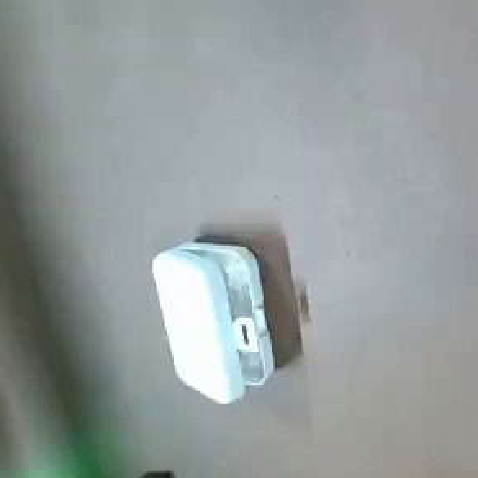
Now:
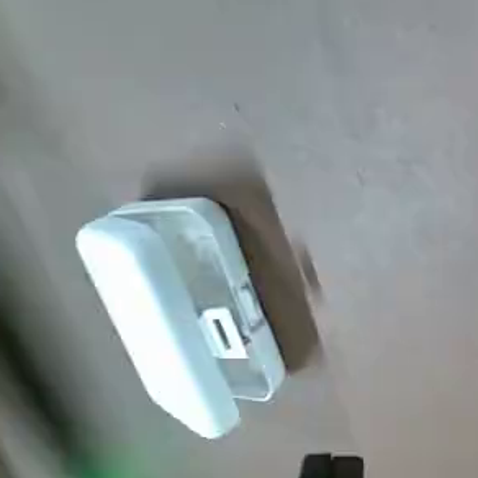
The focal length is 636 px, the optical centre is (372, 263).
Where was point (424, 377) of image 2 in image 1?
[368, 376]
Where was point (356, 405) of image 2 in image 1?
[319, 393]
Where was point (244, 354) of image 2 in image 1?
[257, 349]
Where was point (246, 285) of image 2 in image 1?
[260, 306]
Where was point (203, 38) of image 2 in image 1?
[264, 154]
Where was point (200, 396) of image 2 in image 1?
[223, 373]
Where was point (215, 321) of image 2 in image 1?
[242, 325]
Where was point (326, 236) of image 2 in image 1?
[319, 280]
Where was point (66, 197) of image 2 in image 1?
[135, 230]
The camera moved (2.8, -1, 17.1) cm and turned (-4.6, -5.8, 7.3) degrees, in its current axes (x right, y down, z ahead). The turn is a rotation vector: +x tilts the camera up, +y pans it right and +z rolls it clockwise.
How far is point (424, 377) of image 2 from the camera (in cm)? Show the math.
Match in image 1: (368, 376)
Lens distortion: small
Without the rotation = (368, 376) rotated by (4.6, 5.8, -7.3) degrees = (443, 320)
Disparity in y = 320 - 377 = -57 px
Pixels from centre = 320 - 263 = 57 px
Depth = (focal length * move down - pixels from centre * move ahead) / disparity = (636 * (-1) - 57 * 17.1) / (-57) = (-636 - 974.7) / (-57) = -1610.7 / (-57) = 28.3 cm
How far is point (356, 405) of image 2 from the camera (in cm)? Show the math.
Match in image 1: (319, 393)
Lens distortion: small
Without the rotation = (319, 393) rotated by (4.6, 5.8, -7.3) degrees = (397, 342)
Disparity in y = 342 - 405 = -63 px
Pixels from centre = 342 - 263 = 79 px
Depth = (focal length * move down - pixels from centre * move ahead) / disparity = (636 * (-1) - 79 * 17.1) / (-63) = (-636 - 1350.9) / (-63) = -1986.9 / (-63) = 31.5 cm
